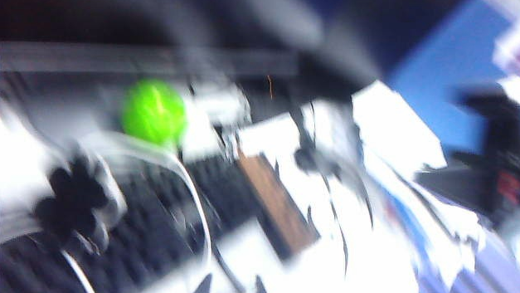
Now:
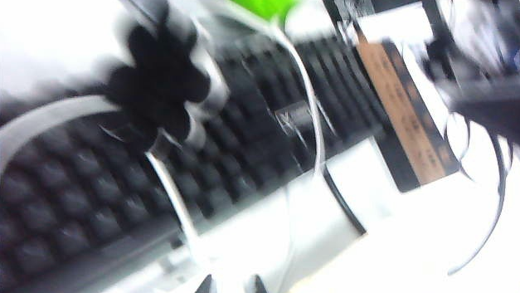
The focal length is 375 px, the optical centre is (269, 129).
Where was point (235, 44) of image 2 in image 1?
[135, 170]
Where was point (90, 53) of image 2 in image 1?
[20, 188]
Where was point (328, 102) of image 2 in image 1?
[212, 199]
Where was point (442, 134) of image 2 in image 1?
[307, 211]
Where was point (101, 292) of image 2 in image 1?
out of view
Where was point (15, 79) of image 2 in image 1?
out of view
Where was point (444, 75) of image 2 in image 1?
[310, 165]
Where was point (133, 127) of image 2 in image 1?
[56, 238]
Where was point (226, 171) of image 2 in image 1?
[130, 262]
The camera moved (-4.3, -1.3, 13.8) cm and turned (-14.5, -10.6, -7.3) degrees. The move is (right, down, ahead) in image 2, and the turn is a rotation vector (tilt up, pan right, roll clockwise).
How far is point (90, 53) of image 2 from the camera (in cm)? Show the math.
In image 1: (20, 188)
Lens distortion: small
Without the rotation = (20, 188) rotated by (14.5, 10.6, 7.3) degrees = (110, 66)
Disparity in x = 110 - 90 = 20 px
Pixels from centre = 110 - 269 = -159 px
Depth = (focal length · move right - pixels from centre · move ahead) / disparity = (375 · (-4.3) - (-159) · 13.8) / 20 = (-1612.5 - (-2194.2)) / 20 = 581.7 / 20 = 29.1 cm
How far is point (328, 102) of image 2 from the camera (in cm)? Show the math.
In image 1: (212, 199)
Lens distortion: small
Without the rotation = (212, 199) rotated by (14.5, 10.6, 7.3) degrees = (280, 100)
Disparity in x = 280 - 328 = -48 px
Pixels from centre = 280 - 269 = 11 px
Depth = (focal length · move right - pixels from centre · move ahead) / disparity = (375 · (-4.3) - 11 · 13.8) / (-48) = (-1612.5 - 151.8) / (-48) = -1764.3 / (-48) = 36.8 cm
